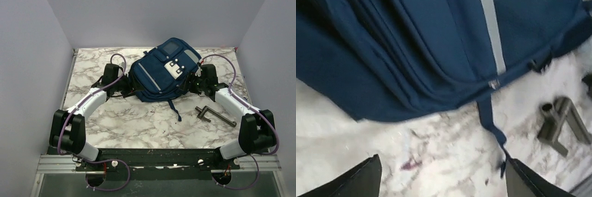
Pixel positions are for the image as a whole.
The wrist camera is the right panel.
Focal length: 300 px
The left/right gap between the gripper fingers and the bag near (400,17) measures 0.027 meters to the left.
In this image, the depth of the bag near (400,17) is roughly 0.183 meters.
